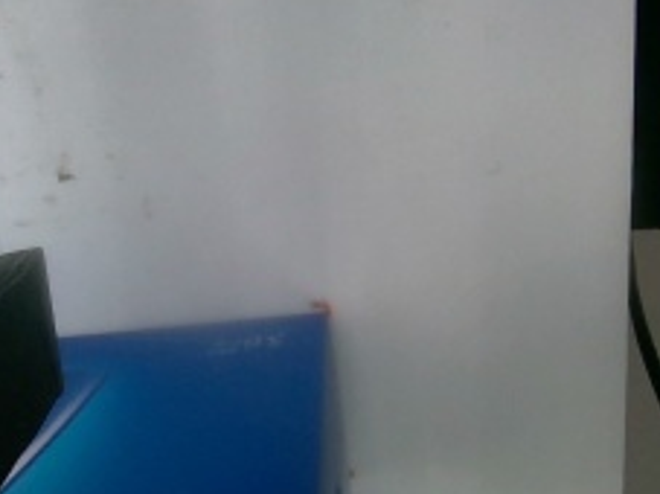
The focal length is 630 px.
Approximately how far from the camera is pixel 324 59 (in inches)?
10.76

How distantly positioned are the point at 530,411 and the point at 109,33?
269 mm

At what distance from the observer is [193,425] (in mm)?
218

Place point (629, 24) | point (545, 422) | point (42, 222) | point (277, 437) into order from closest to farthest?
1. point (277, 437)
2. point (629, 24)
3. point (42, 222)
4. point (545, 422)

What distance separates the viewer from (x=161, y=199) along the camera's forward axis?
29.2 centimetres

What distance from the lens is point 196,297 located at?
0.31 metres

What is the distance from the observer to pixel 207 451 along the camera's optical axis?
202 mm

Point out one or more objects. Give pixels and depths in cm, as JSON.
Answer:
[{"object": "box", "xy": [181, 469], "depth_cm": 19.4}]

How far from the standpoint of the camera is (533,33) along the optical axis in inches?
10.63

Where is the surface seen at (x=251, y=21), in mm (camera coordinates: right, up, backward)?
(-34, 96, -269)

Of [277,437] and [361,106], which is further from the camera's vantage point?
[361,106]

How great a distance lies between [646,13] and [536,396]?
0.24m

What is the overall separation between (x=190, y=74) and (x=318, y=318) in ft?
0.41

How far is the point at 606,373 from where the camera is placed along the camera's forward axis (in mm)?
315

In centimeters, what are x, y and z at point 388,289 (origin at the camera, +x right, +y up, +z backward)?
(2.8, -2.0, -30.4)

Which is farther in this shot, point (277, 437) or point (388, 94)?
point (388, 94)

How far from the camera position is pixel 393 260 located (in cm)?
29.9

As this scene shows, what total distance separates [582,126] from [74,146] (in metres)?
0.23
